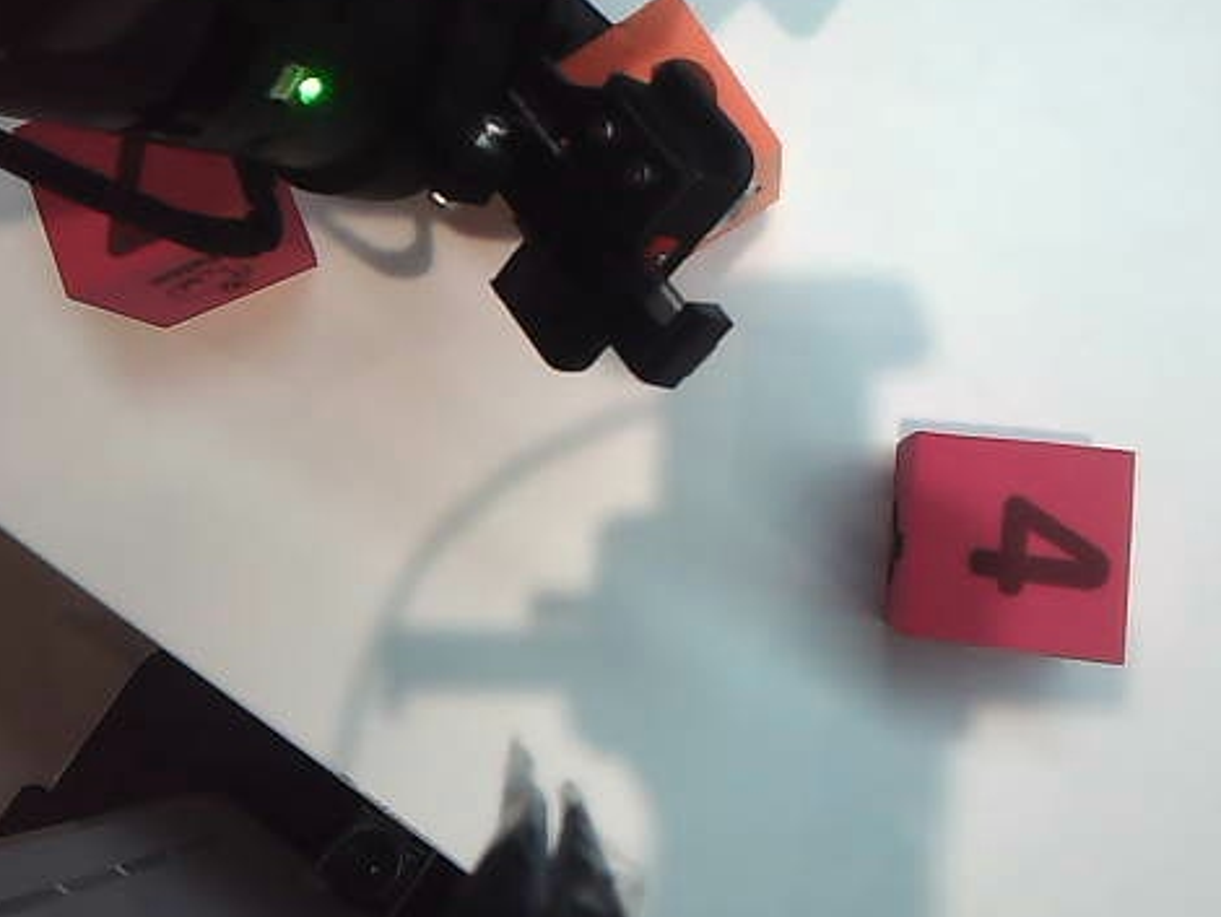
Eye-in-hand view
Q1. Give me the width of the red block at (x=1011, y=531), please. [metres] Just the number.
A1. 0.053

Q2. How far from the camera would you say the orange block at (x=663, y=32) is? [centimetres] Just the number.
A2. 30.2

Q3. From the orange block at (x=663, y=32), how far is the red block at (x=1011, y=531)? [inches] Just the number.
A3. 5.9

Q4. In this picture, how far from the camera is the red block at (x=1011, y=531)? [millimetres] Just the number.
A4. 278

